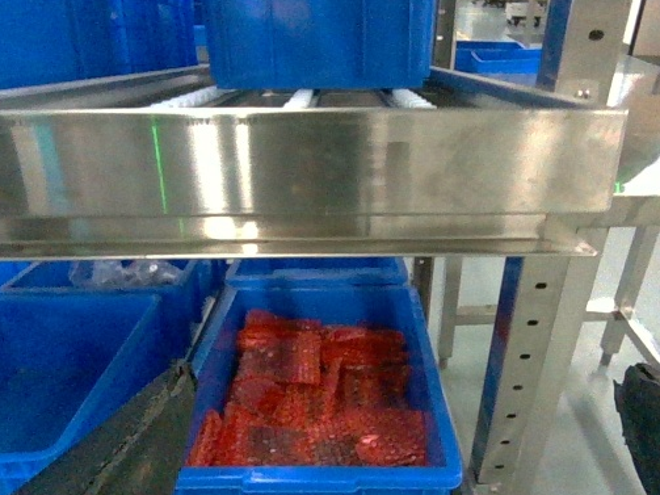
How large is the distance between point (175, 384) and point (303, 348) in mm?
821

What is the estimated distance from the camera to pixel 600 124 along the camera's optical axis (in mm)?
323

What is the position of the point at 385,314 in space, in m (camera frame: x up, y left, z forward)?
(-0.128, -0.105, 0.994)

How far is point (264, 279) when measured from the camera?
3.284 feet

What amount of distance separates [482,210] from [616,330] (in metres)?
1.26

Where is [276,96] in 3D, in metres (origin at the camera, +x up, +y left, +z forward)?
(0.207, 0.073, 0.730)

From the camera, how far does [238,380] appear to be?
0.85 metres

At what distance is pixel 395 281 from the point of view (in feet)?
3.27

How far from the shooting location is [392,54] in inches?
30.02

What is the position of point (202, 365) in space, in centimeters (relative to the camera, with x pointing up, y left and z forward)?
(-16.8, 17.9, 74.7)

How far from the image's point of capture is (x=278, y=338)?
3.059ft

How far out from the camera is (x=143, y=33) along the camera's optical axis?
882mm

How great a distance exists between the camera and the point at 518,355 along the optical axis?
23.09 inches

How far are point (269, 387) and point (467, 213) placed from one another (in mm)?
535

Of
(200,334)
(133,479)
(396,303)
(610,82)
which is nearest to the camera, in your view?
(133,479)

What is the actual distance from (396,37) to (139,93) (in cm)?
36.5

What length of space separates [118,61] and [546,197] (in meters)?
0.70

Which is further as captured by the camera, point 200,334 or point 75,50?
point 200,334

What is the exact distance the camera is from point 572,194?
0.34 m

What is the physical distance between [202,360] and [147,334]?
18.4 cm

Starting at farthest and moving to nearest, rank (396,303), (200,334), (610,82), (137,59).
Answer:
1. (200,334)
2. (396,303)
3. (137,59)
4. (610,82)

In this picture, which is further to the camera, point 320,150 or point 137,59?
point 137,59

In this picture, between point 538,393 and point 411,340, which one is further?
point 411,340
